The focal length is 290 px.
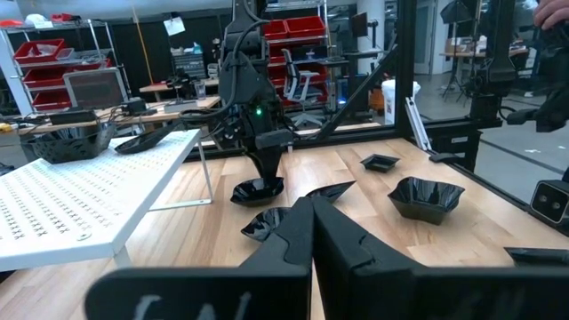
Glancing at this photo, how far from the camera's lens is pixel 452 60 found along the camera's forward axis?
4.088m

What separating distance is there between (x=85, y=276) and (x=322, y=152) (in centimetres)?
52.4

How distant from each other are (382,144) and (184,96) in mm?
2183

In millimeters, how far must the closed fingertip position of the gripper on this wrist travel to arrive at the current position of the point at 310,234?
35

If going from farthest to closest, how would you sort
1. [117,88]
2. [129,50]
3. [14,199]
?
[129,50] → [117,88] → [14,199]

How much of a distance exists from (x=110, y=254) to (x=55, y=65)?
4332 mm

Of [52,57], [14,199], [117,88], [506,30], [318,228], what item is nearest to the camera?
[318,228]

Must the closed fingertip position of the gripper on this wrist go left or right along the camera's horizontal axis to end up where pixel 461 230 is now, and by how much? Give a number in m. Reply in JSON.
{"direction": "right", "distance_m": 0.220}

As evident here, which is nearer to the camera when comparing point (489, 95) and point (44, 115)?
point (489, 95)

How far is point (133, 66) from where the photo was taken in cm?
390.1

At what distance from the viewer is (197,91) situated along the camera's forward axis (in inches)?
90.83

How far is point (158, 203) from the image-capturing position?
54.7cm

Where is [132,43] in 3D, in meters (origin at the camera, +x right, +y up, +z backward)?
(-2.058, 1.593, -3.791)

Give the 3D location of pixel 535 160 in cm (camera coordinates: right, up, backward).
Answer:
(196.5, 2.0, -224.8)

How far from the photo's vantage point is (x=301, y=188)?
21.38 inches

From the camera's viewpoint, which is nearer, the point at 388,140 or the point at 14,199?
the point at 14,199

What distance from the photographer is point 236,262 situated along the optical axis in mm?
368

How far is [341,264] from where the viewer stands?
6.6cm

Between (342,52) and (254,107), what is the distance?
12.523 ft

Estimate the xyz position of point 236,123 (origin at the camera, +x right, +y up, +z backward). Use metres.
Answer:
(-0.078, 0.061, -0.442)

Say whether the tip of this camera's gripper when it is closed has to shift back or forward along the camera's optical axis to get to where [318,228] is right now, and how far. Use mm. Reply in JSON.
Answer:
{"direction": "back", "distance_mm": 26}

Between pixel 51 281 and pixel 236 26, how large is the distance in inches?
17.01

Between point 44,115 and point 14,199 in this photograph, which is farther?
point 44,115

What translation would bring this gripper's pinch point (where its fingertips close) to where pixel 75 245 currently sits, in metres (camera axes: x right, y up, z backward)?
(-0.152, -0.037, -0.082)

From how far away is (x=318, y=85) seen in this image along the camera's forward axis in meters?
3.647

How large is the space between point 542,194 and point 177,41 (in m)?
4.352

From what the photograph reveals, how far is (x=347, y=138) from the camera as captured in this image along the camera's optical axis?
0.762 m
